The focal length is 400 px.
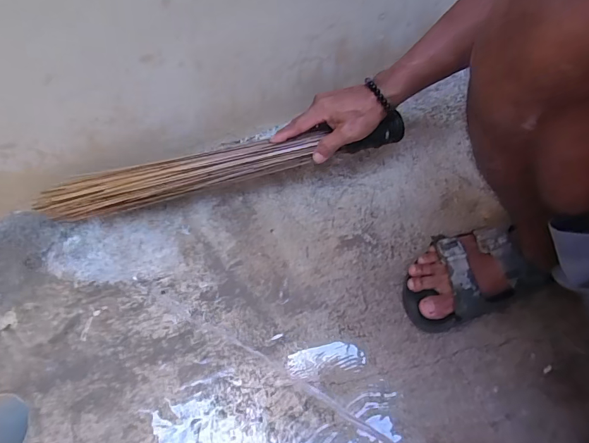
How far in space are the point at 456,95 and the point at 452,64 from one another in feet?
0.77

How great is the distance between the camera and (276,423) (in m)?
0.46

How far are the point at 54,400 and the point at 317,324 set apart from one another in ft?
1.03

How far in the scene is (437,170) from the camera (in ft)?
2.02

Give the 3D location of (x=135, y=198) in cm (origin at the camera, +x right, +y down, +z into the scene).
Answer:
(-20.2, -2.9, 50.5)

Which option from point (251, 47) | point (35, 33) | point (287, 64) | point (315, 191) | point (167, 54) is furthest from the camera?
point (315, 191)

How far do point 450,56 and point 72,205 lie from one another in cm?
48.5

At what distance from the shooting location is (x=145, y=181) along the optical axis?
504 mm

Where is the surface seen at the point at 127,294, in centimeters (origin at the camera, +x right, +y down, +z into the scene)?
(-21.3, 9.4, 51.1)

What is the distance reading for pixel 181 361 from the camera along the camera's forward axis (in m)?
0.48

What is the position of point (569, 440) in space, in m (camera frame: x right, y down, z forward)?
(0.315, 0.250, 0.455)

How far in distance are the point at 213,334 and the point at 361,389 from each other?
0.19 m

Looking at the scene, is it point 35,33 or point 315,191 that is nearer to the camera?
point 35,33

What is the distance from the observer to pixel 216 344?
488 millimetres

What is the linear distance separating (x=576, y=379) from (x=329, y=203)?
37.9 centimetres

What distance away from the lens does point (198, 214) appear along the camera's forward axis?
564 millimetres

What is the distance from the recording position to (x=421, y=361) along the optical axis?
490mm

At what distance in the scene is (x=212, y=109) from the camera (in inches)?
21.19

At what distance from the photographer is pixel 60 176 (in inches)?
19.96

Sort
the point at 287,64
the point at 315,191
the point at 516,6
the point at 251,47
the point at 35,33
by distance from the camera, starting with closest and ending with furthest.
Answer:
1. the point at 516,6
2. the point at 35,33
3. the point at 251,47
4. the point at 287,64
5. the point at 315,191

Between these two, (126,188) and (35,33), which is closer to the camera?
(35,33)

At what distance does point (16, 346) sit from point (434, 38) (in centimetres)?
61.0
